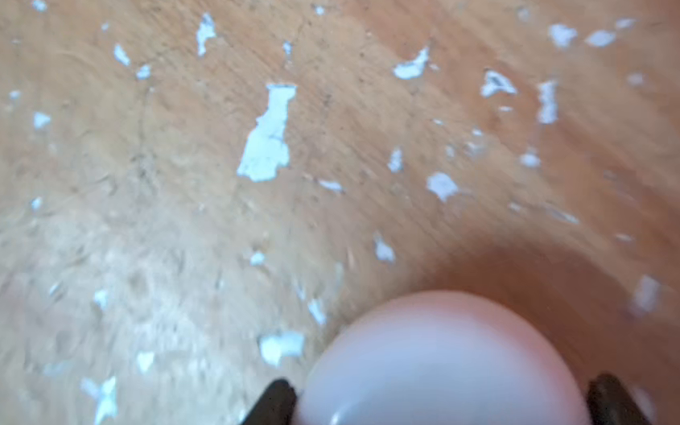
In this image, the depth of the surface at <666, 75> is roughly 100 mm.
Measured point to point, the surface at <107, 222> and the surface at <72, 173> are 12 mm apart.
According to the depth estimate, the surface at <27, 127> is 127 mm from the camera.
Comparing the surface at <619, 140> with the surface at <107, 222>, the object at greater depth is the surface at <107, 222>.
